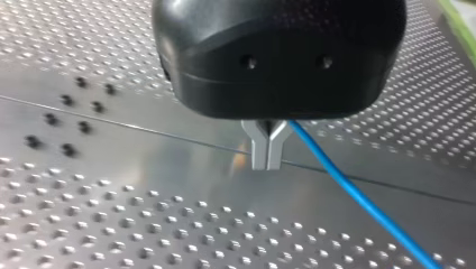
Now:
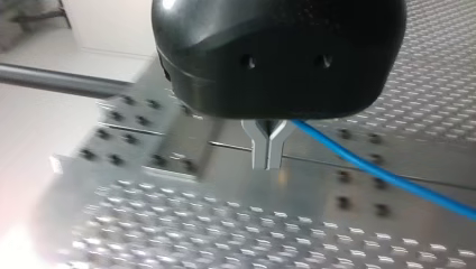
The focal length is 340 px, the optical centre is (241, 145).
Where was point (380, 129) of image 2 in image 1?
[125, 82]
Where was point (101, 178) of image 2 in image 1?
out of view
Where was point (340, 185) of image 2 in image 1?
[46, 127]
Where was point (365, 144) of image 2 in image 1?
[100, 93]
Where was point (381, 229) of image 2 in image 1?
[60, 167]
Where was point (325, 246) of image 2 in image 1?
out of view
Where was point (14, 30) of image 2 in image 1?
out of view
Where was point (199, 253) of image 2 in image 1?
out of view
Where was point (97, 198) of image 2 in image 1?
out of view
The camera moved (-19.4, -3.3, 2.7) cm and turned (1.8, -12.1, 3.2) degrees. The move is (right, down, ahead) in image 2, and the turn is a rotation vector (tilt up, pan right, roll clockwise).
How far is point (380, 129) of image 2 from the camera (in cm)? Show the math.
Match in image 1: (125, 82)
Lens distortion: small
With the camera's turn undone = (125, 82) rotated by (-1.8, 12.1, -3.2) degrees = (198, 100)
Parallax in x = 198 - 380 = -182 px
Pixels from centre = 198 - 241 = -43 px
Depth = (focal length × move right - pixels from centre × move ahead) / parallax = (340 × (-19.4) - (-43) × 2.7) / (-182) = (-6596 - (-116.1)) / (-182) = -6479.9 / (-182) = 35.6 cm
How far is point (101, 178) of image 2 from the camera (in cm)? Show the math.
Match in image 1: out of view, so can't triangulate
Depth ≈ 31.2 cm
